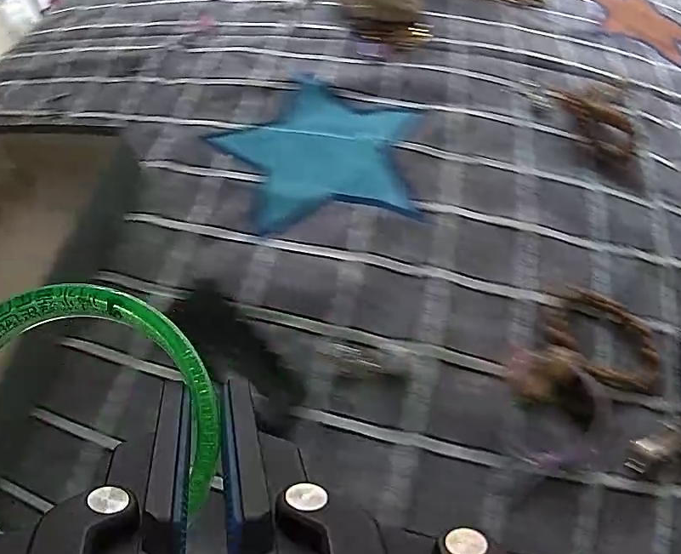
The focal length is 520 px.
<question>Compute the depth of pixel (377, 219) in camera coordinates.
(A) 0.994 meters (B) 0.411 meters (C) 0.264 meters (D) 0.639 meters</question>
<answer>(C)</answer>
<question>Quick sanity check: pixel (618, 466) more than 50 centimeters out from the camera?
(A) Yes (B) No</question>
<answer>(B)</answer>
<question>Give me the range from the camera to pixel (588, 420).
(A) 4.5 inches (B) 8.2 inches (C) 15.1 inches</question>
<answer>(B)</answer>
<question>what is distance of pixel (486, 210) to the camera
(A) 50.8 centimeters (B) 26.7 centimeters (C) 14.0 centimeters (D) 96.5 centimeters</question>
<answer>(B)</answer>
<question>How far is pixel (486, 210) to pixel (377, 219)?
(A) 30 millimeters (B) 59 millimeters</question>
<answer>(B)</answer>
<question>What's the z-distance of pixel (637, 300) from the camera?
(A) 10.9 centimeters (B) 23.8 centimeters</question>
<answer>(B)</answer>
